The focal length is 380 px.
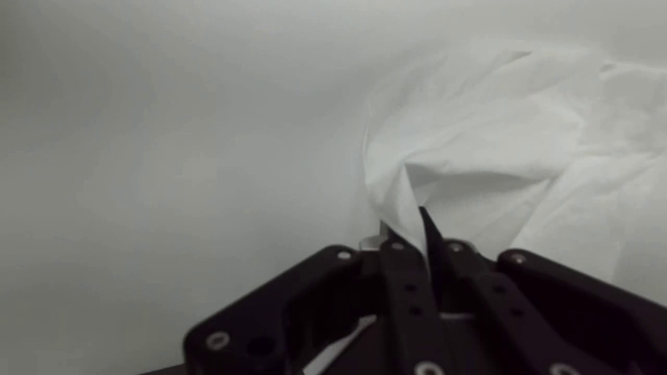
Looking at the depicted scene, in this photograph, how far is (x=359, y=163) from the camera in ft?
0.760

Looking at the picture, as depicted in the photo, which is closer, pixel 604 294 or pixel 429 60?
pixel 604 294

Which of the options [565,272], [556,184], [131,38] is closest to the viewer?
[565,272]

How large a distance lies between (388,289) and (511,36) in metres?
0.164

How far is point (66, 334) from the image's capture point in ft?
1.098

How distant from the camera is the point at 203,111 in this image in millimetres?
245

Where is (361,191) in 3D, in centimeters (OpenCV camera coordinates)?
(1.6, 0.2, 23.8)

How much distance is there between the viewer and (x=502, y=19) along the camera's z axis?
0.195 metres

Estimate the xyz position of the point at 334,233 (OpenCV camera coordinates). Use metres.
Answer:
(-0.001, 0.029, 0.250)

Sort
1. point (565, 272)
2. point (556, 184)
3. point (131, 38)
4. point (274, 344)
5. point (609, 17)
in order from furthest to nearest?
point (131, 38)
point (556, 184)
point (609, 17)
point (565, 272)
point (274, 344)

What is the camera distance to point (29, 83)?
10.55 inches

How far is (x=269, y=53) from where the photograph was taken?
22.5cm

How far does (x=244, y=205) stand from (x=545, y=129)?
0.188 m

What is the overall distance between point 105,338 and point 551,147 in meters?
0.367

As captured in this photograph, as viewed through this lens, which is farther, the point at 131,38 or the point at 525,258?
the point at 131,38

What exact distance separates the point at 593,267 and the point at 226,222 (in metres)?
0.229

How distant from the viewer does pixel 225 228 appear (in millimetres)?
268

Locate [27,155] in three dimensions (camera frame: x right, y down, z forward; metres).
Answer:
(-0.231, -0.025, 0.287)

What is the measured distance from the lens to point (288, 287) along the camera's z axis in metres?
0.103

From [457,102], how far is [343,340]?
0.142 metres

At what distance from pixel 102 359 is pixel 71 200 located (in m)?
0.146

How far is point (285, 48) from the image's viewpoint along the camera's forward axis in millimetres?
222

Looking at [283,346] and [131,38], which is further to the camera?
[131,38]
